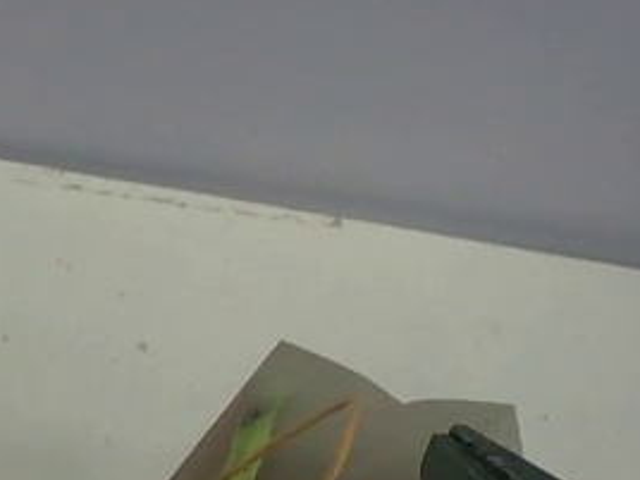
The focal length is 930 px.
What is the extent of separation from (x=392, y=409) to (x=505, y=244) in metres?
0.587

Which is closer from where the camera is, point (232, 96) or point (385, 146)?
point (232, 96)

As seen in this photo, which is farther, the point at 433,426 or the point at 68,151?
the point at 68,151

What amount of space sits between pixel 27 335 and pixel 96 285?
7.2cm

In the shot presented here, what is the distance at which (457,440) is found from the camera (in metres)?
0.146

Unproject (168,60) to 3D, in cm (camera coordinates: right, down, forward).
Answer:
(-11.1, -13.0, 68.6)

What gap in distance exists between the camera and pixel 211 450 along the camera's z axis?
0.361m

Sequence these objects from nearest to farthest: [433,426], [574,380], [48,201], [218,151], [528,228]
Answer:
[433,426] < [48,201] < [218,151] < [574,380] < [528,228]

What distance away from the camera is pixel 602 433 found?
2.654 ft

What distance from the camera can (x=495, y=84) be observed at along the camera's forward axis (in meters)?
0.772

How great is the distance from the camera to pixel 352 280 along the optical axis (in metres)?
0.796

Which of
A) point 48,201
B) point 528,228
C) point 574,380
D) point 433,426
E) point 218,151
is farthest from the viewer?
point 528,228

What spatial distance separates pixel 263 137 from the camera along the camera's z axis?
0.764 metres

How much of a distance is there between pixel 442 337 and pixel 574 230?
8.76 inches

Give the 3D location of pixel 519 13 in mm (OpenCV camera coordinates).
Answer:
(142, -163, 720)

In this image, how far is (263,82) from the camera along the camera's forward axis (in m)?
0.719

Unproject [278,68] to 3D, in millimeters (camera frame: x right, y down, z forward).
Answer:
(-33, -127, 712)

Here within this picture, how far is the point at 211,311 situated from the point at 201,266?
0.043 metres

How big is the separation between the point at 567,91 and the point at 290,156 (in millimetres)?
227

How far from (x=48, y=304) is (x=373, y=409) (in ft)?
1.149

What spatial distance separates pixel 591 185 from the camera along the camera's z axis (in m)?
0.896

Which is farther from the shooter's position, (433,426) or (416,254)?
(416,254)

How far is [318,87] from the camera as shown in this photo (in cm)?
73.5
